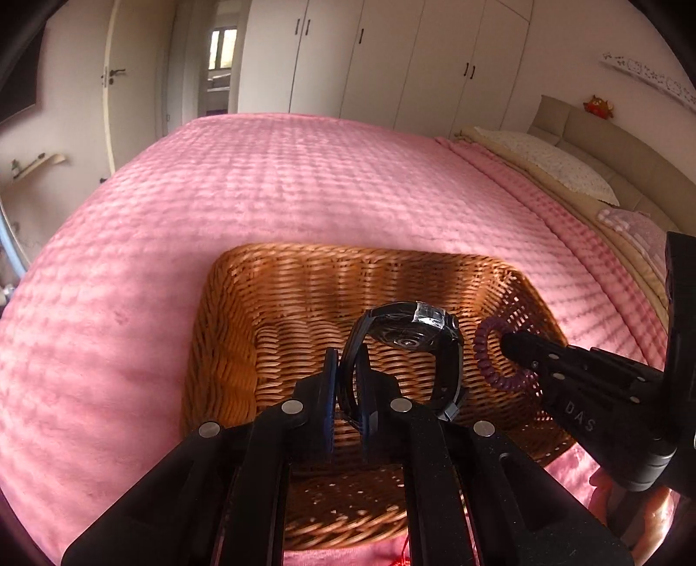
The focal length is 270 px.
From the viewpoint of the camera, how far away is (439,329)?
11.7 cm

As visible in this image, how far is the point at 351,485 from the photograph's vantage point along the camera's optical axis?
121 millimetres

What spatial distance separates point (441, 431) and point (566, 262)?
24.46 inches

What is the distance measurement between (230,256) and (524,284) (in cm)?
26.8

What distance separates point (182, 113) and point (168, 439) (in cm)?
383.5

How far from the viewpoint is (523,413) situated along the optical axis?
0.570 feet

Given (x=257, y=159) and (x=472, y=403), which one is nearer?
(x=472, y=403)

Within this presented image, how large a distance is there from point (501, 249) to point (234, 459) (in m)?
0.468

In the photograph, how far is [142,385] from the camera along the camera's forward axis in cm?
14.5

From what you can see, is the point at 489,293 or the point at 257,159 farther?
the point at 257,159

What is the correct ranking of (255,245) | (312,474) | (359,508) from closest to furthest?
(359,508), (312,474), (255,245)

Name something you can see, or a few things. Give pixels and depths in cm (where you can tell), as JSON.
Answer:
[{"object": "basket", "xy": [235, 331], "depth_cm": 16.1}, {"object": "pink bedspread", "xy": [304, 183], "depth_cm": 41.7}, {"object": "purple spiral band", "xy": [483, 352]}, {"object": "black watch", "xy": [413, 344], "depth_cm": 13.5}]

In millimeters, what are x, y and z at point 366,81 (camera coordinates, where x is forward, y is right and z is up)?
(1416, 130, 1402)

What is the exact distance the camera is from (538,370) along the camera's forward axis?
0.122 metres

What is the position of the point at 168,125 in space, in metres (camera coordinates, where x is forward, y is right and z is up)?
(2.405, -2.314, 2.109)

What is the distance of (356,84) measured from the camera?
142.5cm

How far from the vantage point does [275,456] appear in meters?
0.055

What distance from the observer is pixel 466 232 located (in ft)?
1.348
